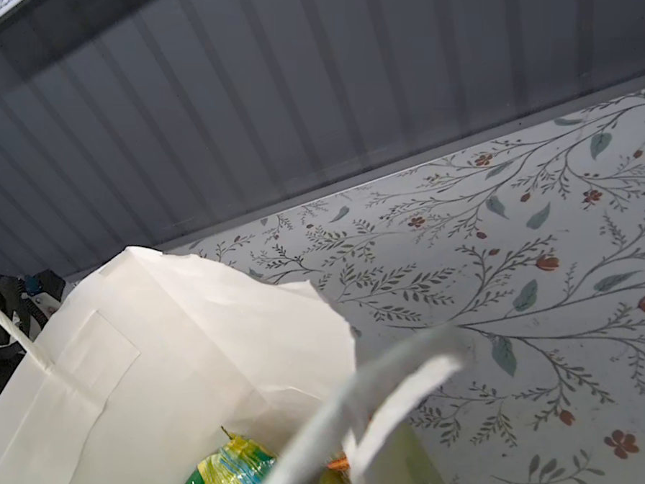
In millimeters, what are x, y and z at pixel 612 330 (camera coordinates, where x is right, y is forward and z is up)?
(202, 409, -64)

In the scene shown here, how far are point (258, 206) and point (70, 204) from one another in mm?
291

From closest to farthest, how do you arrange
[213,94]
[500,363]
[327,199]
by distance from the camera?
[500,363], [213,94], [327,199]

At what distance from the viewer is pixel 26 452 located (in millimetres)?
197

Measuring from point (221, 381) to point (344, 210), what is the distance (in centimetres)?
34.8

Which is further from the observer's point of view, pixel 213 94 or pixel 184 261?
pixel 213 94

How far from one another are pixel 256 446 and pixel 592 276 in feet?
0.982

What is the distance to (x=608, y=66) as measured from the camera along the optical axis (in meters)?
0.594

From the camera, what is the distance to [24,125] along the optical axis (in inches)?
23.52

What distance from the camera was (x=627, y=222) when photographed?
46.6 centimetres

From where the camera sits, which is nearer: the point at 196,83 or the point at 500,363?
the point at 500,363

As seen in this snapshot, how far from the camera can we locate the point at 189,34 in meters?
0.539

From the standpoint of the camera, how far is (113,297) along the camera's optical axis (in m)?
0.233

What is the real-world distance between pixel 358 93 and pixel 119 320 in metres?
0.431

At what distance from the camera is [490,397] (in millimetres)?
402

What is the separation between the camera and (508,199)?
0.526 m

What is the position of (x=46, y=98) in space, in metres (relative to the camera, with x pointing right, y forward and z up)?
(-0.351, 0.575, 0.175)
